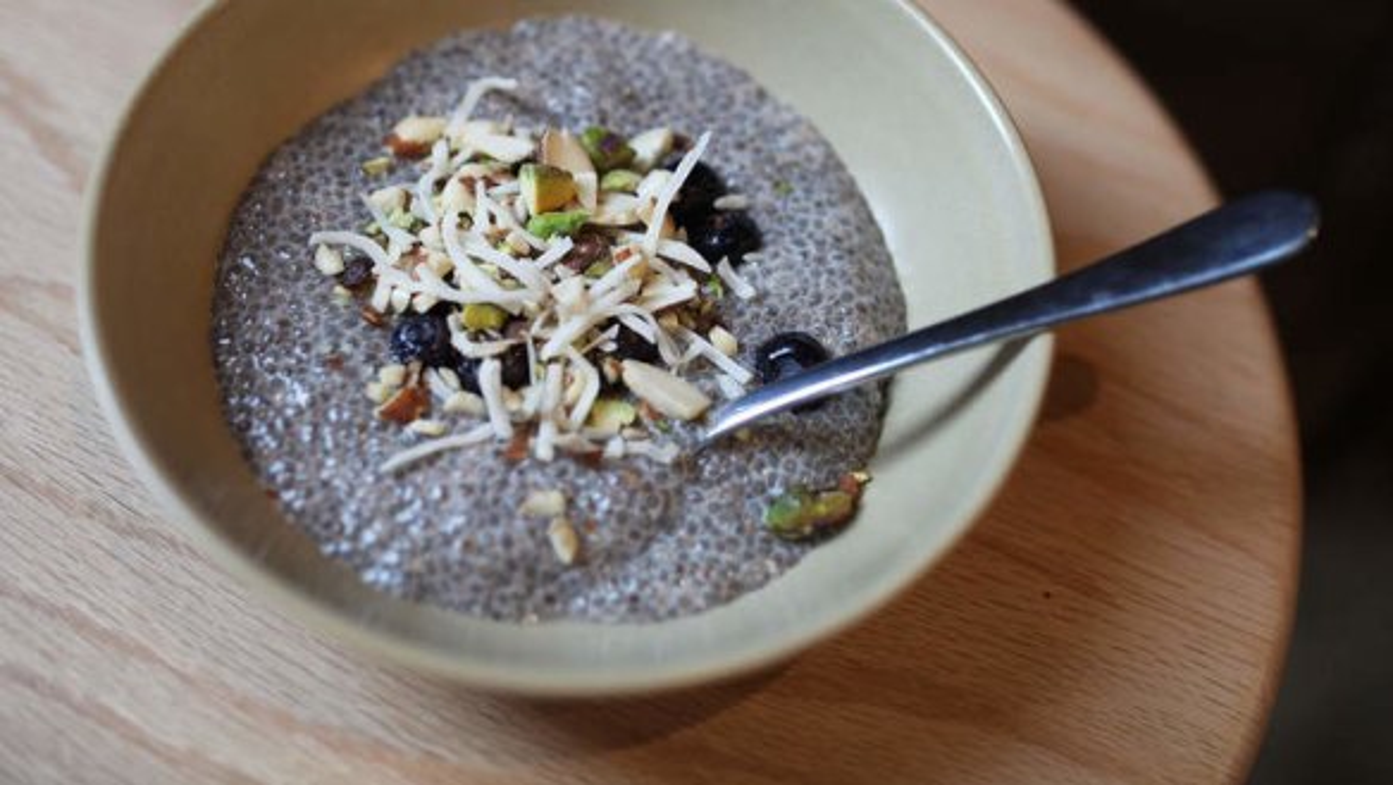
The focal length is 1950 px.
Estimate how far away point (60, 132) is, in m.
0.394
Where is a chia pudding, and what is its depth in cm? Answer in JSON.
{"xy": [514, 342], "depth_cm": 34.8}
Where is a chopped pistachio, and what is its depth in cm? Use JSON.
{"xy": [809, 511], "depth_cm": 34.1}
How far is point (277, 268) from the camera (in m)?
0.362
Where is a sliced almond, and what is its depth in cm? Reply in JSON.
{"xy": [666, 392], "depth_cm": 34.7}
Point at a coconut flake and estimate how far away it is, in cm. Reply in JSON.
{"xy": [673, 194], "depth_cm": 36.7}
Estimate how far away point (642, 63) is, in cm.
40.1
